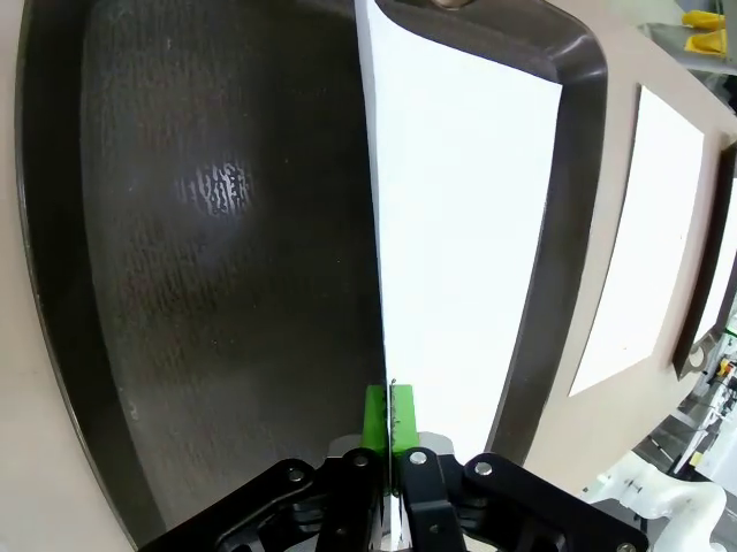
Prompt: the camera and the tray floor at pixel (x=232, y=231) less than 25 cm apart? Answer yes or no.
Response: Yes.

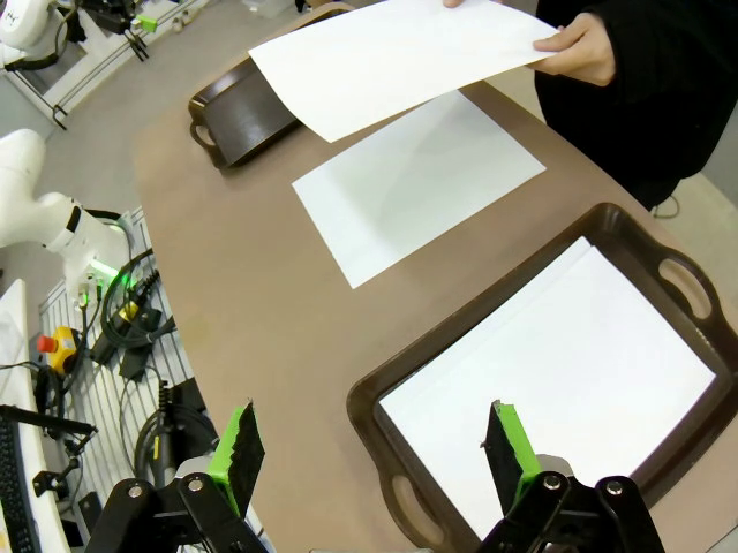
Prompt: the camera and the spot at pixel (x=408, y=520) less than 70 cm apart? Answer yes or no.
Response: Yes.

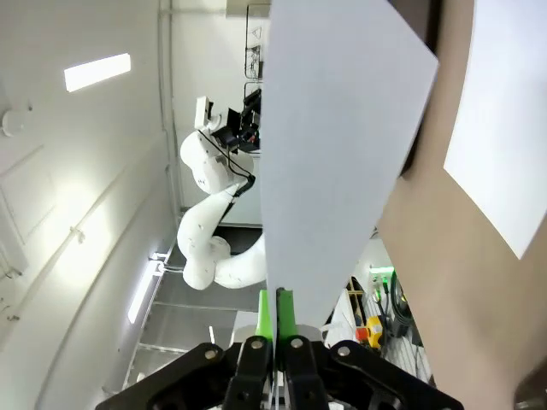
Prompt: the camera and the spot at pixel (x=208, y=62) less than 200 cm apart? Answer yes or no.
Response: No.

